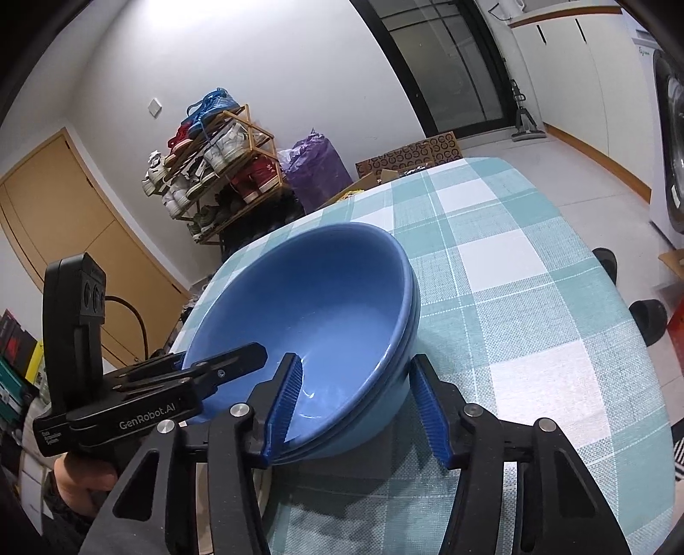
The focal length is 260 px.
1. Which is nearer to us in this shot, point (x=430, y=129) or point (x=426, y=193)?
Measured from the camera, the closer of point (x=430, y=129) and point (x=426, y=193) is point (x=426, y=193).
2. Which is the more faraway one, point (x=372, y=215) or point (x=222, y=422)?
Of the two, point (x=372, y=215) and point (x=222, y=422), the farther is point (x=372, y=215).
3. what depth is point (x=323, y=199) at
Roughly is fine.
The image puts point (x=323, y=199) at a depth of 987 millimetres.
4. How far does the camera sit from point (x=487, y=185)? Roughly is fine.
The range from the camera to point (x=487, y=185) is 317 millimetres.
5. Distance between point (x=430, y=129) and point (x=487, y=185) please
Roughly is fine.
Point (x=430, y=129) and point (x=487, y=185) are 1573 millimetres apart.
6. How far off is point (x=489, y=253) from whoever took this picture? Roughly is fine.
The range from the camera to point (x=489, y=253) is 236 millimetres.
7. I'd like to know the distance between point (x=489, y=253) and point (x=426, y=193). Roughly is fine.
A string stretched from point (x=489, y=253) to point (x=426, y=193) would measure 184 millimetres.
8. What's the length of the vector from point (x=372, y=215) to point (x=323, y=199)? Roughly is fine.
Between point (x=372, y=215) and point (x=323, y=199), the distance is 652 millimetres.
